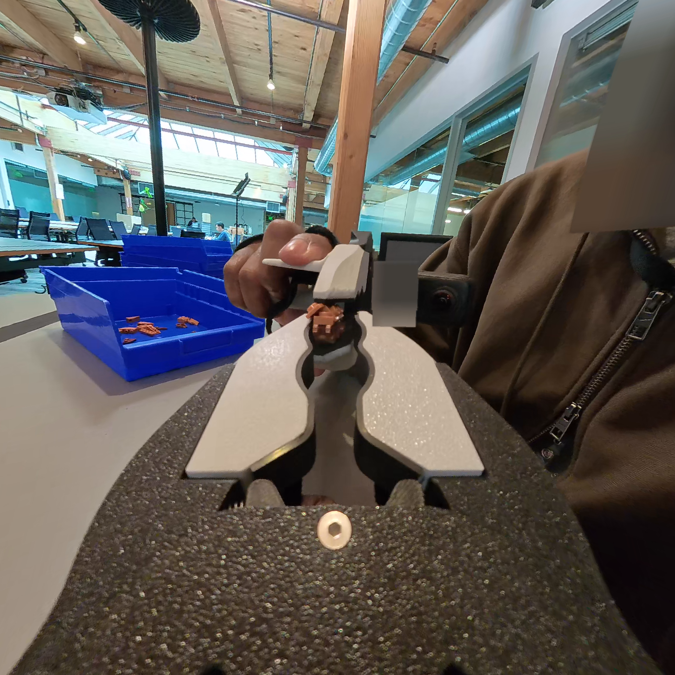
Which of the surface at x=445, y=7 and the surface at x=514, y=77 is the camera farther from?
the surface at x=445, y=7

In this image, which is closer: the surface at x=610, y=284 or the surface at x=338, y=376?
the surface at x=610, y=284

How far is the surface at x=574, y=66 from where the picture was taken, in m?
1.79m

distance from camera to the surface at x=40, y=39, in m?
3.69m

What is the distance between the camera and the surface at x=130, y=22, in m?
1.28m

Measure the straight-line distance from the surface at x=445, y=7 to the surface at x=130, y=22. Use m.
3.14m

